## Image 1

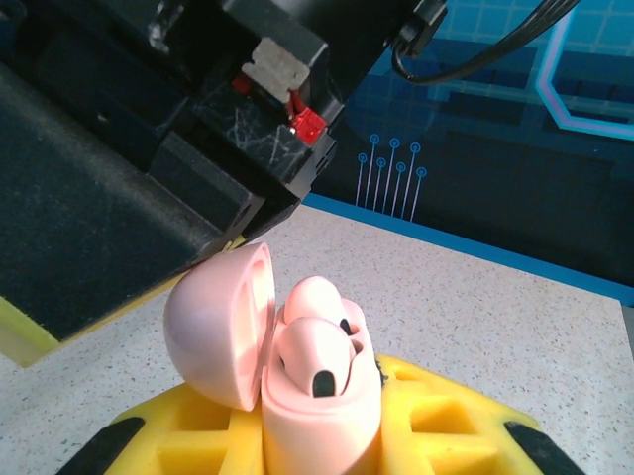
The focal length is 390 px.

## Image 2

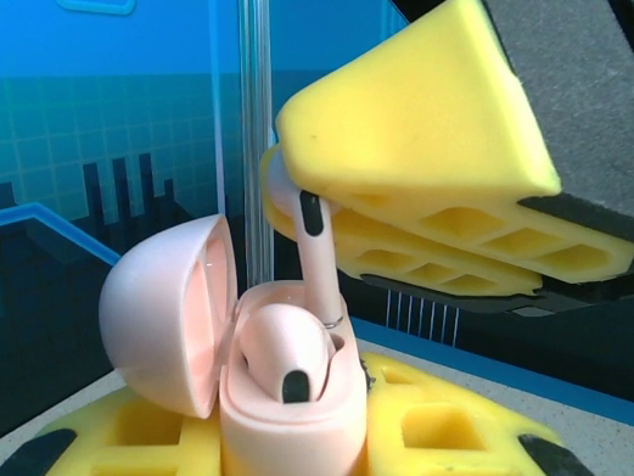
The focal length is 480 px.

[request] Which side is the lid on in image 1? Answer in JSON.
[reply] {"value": "left"}
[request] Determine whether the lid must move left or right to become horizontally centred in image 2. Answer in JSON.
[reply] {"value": "right"}
